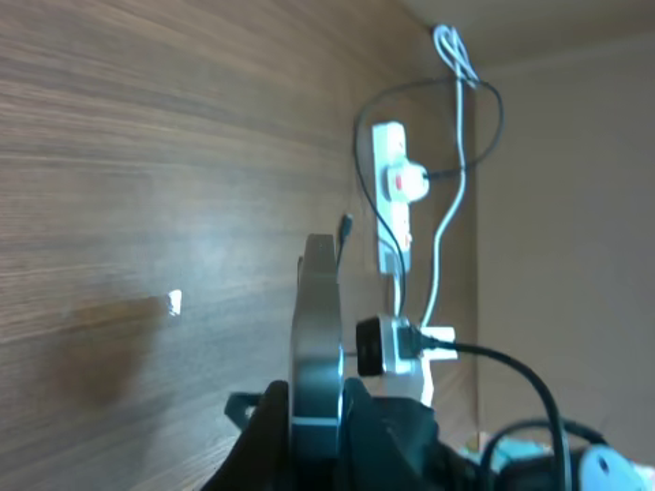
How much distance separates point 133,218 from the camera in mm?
314

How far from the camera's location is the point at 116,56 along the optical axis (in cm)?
30.4

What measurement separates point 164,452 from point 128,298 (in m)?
0.125

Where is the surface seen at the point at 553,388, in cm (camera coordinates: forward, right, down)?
(88.4, 44.8, 28.3)

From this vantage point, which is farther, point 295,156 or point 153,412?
point 295,156

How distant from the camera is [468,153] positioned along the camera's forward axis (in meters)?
0.893

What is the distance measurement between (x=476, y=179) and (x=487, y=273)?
7.86 inches

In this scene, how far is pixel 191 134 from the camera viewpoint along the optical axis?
35.5cm

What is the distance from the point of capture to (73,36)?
280 millimetres

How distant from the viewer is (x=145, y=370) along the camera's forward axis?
1.056ft

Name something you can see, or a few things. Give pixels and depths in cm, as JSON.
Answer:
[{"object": "phone", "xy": [317, 321], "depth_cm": 7.7}, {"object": "socket", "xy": [392, 161], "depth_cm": 59.0}]

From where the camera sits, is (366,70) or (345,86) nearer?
(345,86)

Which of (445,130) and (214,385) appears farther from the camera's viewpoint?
(445,130)

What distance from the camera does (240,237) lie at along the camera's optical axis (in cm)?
40.0

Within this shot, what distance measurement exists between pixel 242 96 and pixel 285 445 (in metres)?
0.375

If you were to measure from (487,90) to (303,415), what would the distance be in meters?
0.967

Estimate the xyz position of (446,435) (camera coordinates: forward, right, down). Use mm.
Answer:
(815, 219, 350)

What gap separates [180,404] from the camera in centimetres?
34.6
